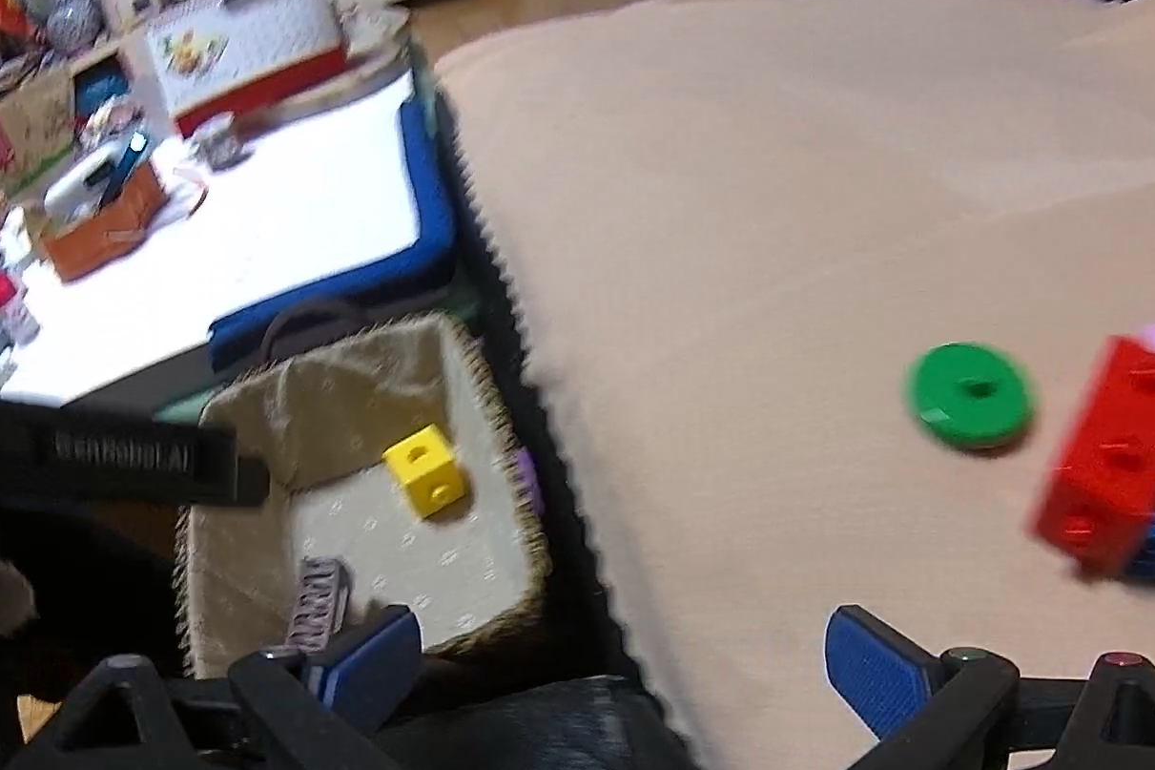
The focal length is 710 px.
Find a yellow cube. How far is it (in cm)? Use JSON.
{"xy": [421, 463], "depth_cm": 42.4}
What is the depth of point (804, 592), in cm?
23.1
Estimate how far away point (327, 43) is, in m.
0.760
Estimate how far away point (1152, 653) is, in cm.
18.1
